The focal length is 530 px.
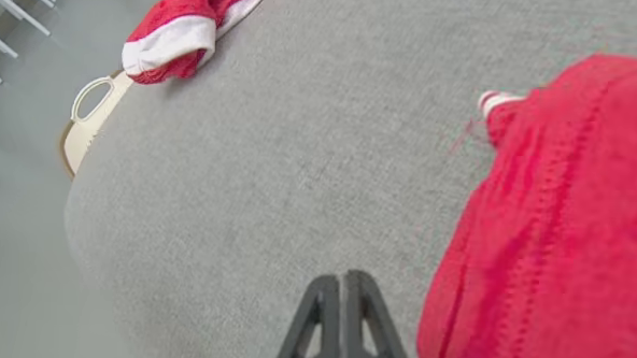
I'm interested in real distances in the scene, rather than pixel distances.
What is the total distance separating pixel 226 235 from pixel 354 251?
0.08 metres

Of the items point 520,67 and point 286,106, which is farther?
point 286,106

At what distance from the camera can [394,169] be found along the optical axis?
0.21m

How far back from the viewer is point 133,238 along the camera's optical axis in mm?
318

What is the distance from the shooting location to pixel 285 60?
1.012ft

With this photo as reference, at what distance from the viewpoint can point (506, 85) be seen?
203mm

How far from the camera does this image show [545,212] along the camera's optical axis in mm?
117

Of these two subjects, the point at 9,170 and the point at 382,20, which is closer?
the point at 382,20

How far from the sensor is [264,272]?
0.23 meters

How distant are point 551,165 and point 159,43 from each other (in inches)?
11.44

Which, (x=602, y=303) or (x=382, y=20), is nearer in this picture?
(x=602, y=303)

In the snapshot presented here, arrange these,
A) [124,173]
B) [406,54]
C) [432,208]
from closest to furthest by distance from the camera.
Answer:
[432,208] → [406,54] → [124,173]

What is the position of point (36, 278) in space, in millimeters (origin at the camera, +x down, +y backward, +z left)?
(260, -1366, 732)

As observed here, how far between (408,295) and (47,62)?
7.733 ft

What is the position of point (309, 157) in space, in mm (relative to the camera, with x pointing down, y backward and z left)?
(-10, -251, 4)

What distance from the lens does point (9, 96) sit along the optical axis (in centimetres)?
225.2

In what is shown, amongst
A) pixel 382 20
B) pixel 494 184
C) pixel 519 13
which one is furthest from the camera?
pixel 382 20

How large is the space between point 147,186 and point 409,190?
0.640 feet

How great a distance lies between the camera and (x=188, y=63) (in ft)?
1.20

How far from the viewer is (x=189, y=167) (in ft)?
1.04

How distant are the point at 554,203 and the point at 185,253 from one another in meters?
0.20

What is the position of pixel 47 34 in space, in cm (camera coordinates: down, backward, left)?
(-61.3, -238.0, 116.1)

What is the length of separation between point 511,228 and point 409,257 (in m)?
0.07
